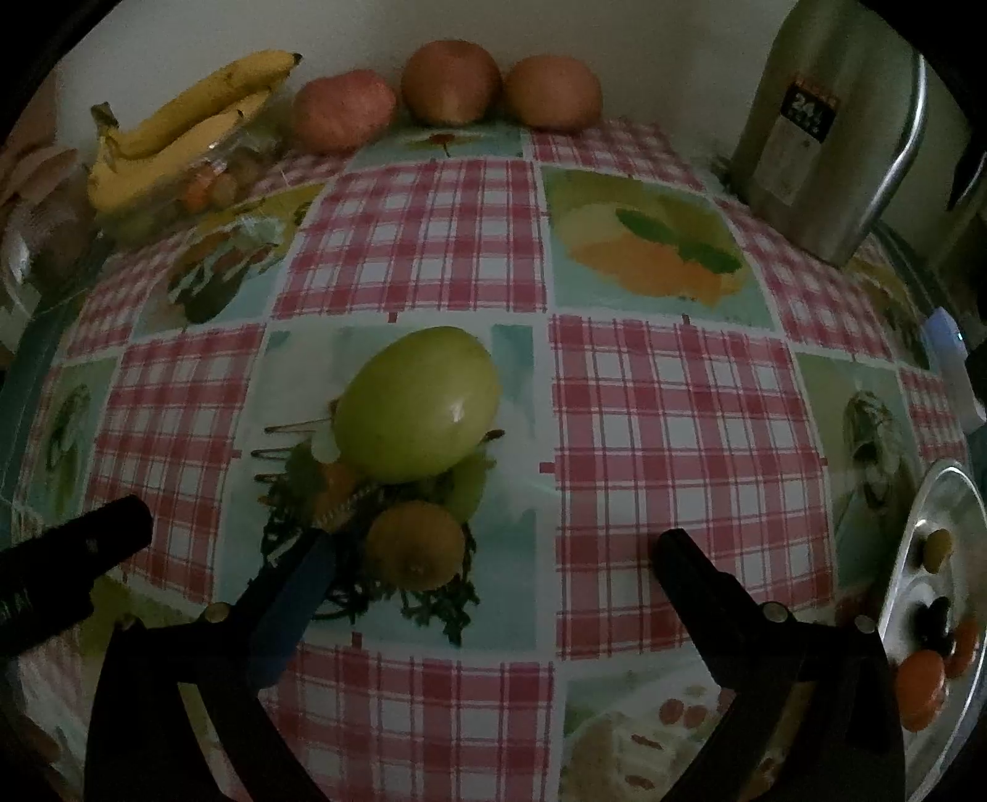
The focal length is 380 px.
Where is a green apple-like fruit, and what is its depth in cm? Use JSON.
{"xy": [419, 405], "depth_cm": 9.4}
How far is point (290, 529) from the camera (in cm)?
11.4
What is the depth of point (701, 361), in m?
0.136
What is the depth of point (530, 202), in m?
0.171
